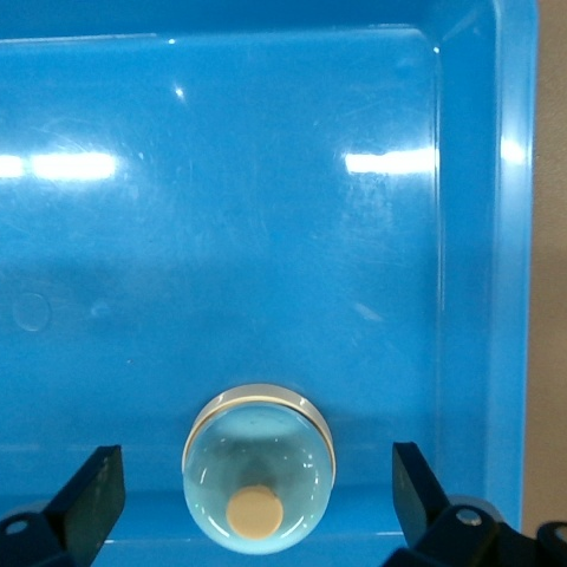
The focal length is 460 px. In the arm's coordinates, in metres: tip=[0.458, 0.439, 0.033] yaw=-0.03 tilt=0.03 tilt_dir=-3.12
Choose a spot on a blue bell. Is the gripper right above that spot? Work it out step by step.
Blue bell: pixel (258, 469)
Where the gripper would land: (258, 443)
Error right in the picture ≈ 0.000 m
Error up in the picture ≈ -0.008 m
Picture right, in the arm's axes = (cos(yaw), sin(yaw)) = (cos(-0.03), sin(-0.03)) = (1.000, -0.030)
Picture up, in the arm's axes = (-sin(yaw), cos(yaw)) = (0.030, 1.000)
Move = error right × picture right + error up × picture up = 0.000 × (1.000, -0.030) + (-0.008) × (0.030, 1.000) = (0.000, -0.008) m
New position = tip + move = (0.458, 0.439) + (0.000, -0.008) = (0.458, 0.431) m
Length of the move = √(0.000² + (-0.008)²) = 0.008 m
Lined up (within 0.02 m)? 0.008 < 0.02, so yes
